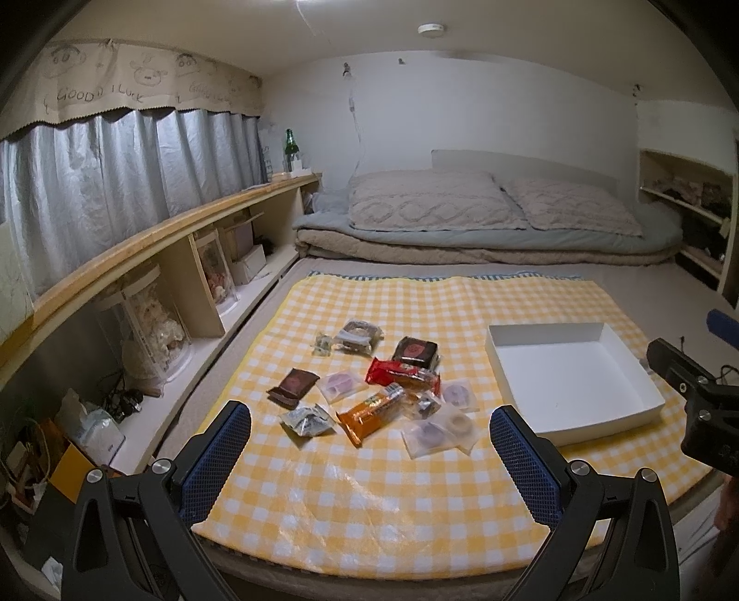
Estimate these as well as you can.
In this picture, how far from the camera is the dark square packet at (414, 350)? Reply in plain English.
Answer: Along the camera's viewing axis, the dark square packet at (414, 350) is 52.9cm out.
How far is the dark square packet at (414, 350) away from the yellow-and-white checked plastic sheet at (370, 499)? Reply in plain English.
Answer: The real-world distance between the dark square packet at (414, 350) and the yellow-and-white checked plastic sheet at (370, 499) is approximately 28.9cm.
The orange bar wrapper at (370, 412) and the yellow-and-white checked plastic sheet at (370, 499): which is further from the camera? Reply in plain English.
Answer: Between the orange bar wrapper at (370, 412) and the yellow-and-white checked plastic sheet at (370, 499), the one lying at greater depth is the orange bar wrapper.
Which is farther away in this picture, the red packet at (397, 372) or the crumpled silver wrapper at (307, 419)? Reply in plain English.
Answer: Ranking the red packet at (397, 372) and the crumpled silver wrapper at (307, 419) by depth, the farther comes out as the red packet.
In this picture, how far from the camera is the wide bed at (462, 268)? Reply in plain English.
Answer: The z-distance from the camera to the wide bed at (462, 268) is 95.6cm.
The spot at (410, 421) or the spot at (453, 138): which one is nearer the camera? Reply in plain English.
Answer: Out of the spot at (410, 421) and the spot at (453, 138), closest to the camera is the spot at (410, 421).
